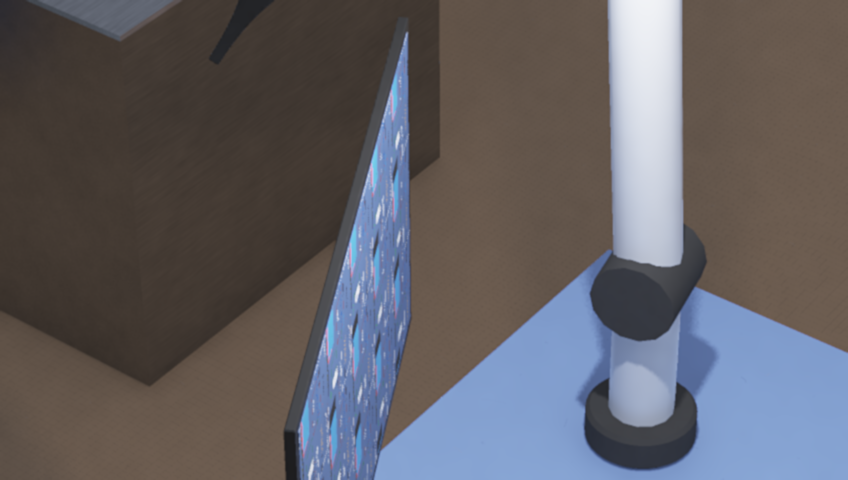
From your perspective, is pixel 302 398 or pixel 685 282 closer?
pixel 302 398

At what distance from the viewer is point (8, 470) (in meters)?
3.469

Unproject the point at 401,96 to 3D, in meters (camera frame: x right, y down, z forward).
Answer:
(-0.018, -0.115, 2.238)

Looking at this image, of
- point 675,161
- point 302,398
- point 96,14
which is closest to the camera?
point 302,398

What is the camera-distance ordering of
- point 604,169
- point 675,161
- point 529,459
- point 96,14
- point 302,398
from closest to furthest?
point 302,398
point 675,161
point 529,459
point 96,14
point 604,169

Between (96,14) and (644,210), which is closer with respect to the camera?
(644,210)

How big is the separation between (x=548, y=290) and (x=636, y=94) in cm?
149.0

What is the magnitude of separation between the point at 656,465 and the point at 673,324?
0.141m

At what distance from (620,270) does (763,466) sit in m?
0.254

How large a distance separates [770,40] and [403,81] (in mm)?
2069

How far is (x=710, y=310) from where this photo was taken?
266.7cm

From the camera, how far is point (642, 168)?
231.3 centimetres

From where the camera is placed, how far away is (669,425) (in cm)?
248.2

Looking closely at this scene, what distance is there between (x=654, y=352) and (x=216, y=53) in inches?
18.21

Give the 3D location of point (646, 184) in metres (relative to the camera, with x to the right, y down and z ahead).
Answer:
(0.186, -0.046, 2.322)

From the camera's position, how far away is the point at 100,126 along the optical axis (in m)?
3.374

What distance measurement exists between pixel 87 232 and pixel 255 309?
31.2cm

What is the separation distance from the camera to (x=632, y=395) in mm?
2462

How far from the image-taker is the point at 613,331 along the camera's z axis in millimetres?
2411

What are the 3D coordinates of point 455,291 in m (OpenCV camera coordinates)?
(0.042, 0.069, 3.749)

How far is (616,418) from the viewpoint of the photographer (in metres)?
2.490

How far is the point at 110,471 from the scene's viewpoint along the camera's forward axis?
11.373ft
